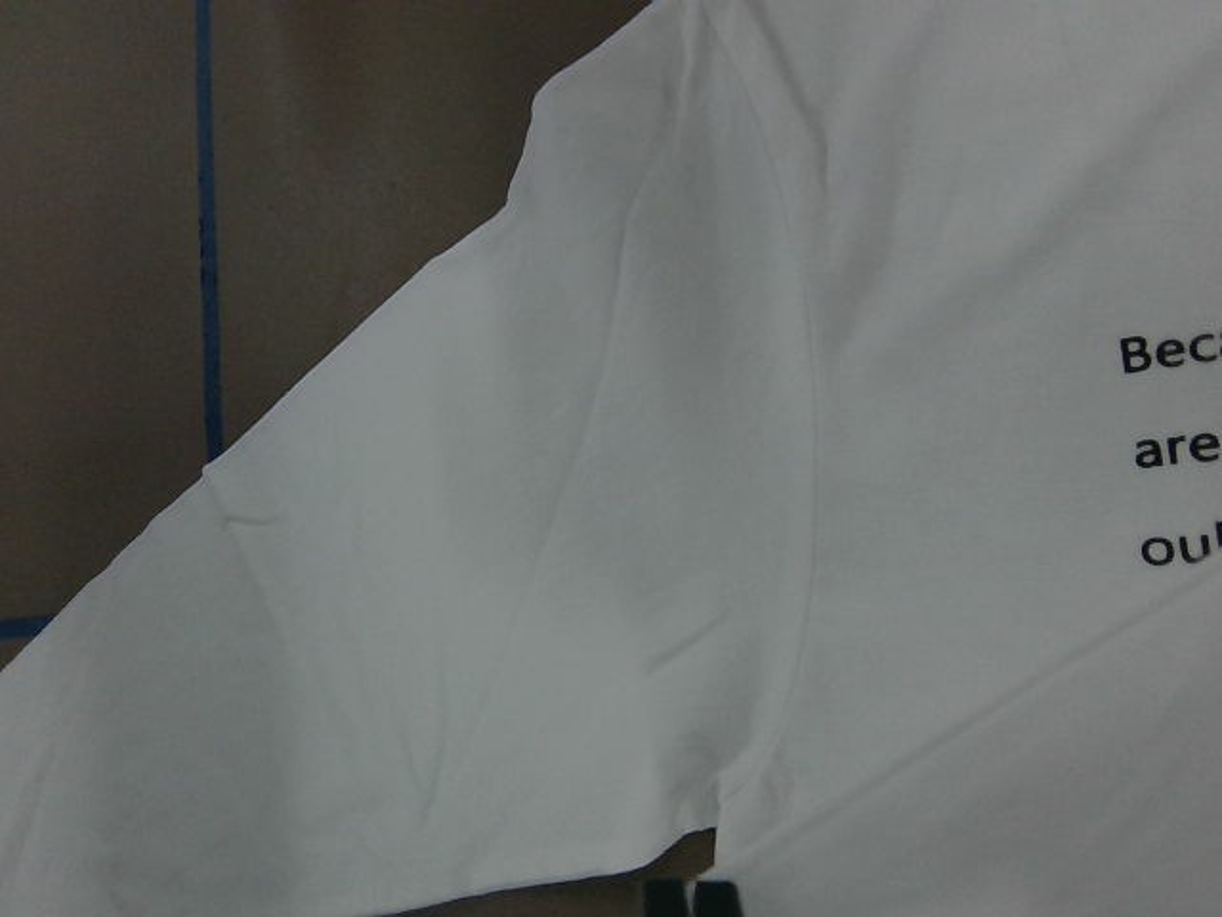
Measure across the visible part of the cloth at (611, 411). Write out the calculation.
Physical size ≈ 26.0 cm
Endpoints: (611, 39), (611, 872)
Size in the image = 872 − 39 = 833 px
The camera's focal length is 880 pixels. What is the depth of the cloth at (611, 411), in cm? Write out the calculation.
Depth = focal length × physical size / size in the image = 880 × 26.0 / 833 = 27.5 cm
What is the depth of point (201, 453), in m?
0.37
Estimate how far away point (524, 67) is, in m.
0.31
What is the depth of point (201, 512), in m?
0.37
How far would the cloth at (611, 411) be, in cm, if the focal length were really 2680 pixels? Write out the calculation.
Depth = focal length × physical size / size in the image = 2680 × 26.0 / 833 = 83.6 cm
